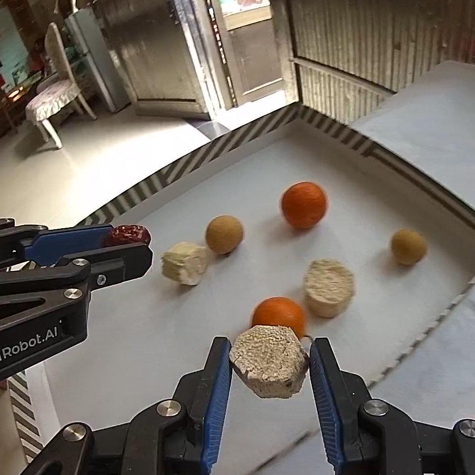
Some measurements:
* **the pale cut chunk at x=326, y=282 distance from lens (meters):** 0.185
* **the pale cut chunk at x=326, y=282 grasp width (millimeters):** 30
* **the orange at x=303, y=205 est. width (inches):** 1.3
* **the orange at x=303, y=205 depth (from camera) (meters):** 0.210
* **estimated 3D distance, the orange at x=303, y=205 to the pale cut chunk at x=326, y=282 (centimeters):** 5.7
